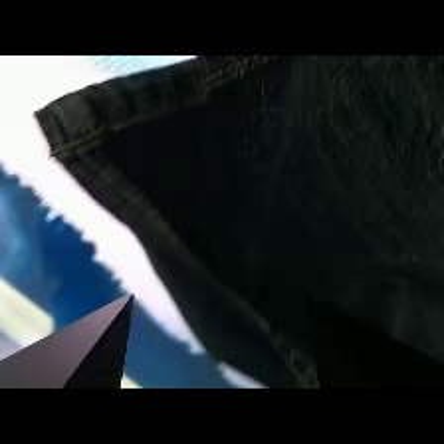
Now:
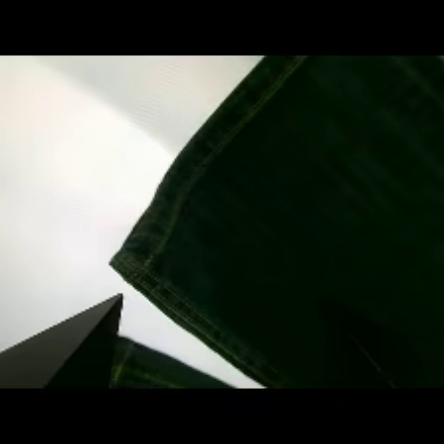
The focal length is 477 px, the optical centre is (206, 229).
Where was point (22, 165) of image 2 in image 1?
out of view
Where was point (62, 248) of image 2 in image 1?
out of view
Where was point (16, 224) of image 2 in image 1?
out of view
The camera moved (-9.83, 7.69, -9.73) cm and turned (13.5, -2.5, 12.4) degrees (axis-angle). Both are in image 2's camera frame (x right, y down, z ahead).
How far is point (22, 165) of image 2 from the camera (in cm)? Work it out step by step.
Match in image 1: out of view, so can't triangulate
Depth by eye ~ 24.8 cm
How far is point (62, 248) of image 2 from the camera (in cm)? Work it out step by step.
Match in image 1: out of view, so can't triangulate
Depth by eye ~ 25.7 cm
